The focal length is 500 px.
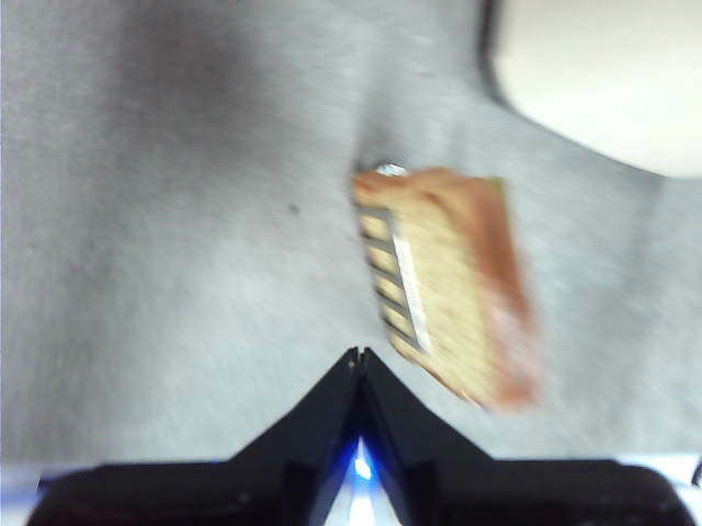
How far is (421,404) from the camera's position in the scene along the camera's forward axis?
0.321 feet

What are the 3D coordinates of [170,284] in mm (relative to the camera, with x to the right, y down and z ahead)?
(-96, 10, 253)

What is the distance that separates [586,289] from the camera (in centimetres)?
40.4

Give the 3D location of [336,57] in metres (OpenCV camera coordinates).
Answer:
(-0.013, -0.118, 0.286)

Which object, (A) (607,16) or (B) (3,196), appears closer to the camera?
(B) (3,196)

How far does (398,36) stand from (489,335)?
0.206 m

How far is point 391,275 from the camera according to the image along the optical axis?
0.899 feet

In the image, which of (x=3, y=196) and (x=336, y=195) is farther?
(x=336, y=195)

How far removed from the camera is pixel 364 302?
308 millimetres

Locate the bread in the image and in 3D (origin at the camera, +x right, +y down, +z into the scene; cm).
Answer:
[461, 287], at (4.0, 0.9, 19.7)

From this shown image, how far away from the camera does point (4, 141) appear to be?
0.216 metres

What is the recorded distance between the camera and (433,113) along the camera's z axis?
0.321 m

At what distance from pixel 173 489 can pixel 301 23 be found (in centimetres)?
27.2

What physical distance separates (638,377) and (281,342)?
13.44 inches

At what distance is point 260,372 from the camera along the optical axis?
27.9 cm

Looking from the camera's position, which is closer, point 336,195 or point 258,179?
point 258,179

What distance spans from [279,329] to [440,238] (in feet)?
0.400

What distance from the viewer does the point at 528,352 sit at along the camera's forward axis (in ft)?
0.604
